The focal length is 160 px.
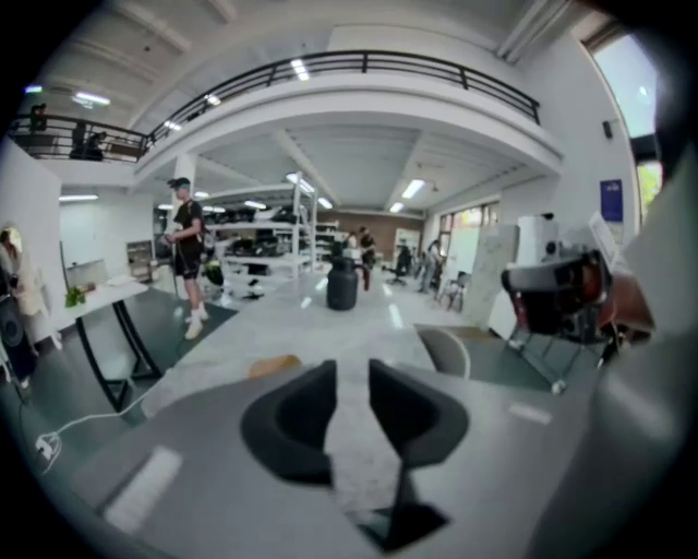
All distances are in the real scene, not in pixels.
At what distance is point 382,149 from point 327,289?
9.320 feet

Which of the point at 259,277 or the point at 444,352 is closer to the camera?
the point at 444,352

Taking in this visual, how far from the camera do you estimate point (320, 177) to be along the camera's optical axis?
362.1 centimetres

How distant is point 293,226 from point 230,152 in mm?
2510

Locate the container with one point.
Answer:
(273, 367)

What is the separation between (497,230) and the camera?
2.04 meters

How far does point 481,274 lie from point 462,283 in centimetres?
85.6

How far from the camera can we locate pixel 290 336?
468 mm

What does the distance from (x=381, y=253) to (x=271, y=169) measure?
178.23 inches

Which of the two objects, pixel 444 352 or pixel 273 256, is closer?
pixel 444 352

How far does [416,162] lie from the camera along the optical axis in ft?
8.25

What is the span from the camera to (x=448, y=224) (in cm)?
514.9

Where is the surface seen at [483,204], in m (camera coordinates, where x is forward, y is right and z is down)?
(3.245, 3.343, -1.921)

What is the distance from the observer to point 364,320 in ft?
2.00

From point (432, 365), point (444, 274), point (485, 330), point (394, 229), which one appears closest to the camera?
point (432, 365)

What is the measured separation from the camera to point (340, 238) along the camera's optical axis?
6.27 meters

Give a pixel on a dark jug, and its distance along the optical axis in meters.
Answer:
(341, 286), 0.642 meters

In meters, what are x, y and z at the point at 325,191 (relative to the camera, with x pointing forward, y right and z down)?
(4.460, -0.737, -2.635)

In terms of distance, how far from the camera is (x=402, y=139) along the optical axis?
75.77 inches
